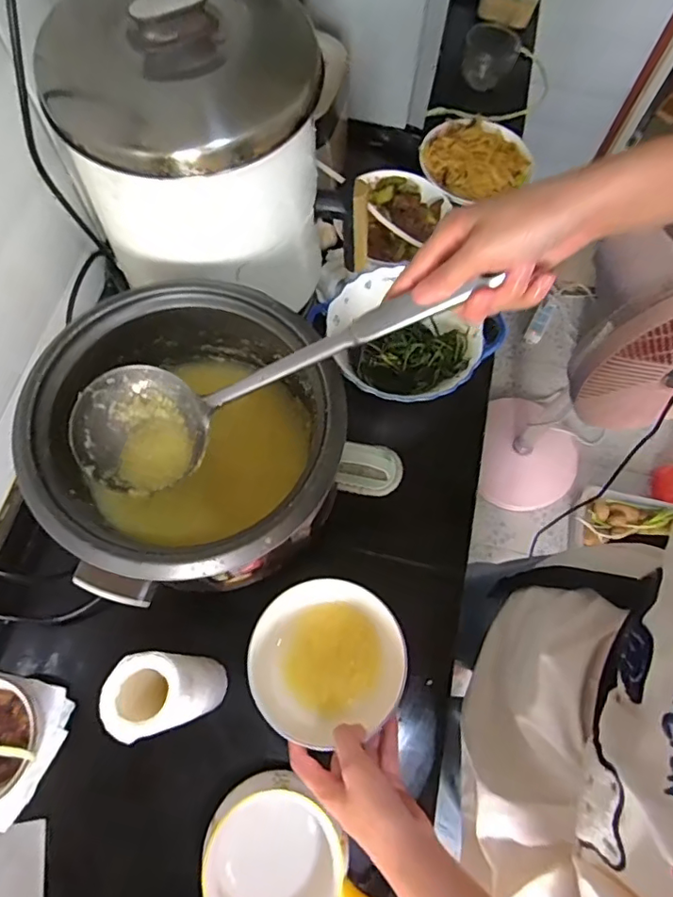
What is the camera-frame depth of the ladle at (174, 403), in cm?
42.5
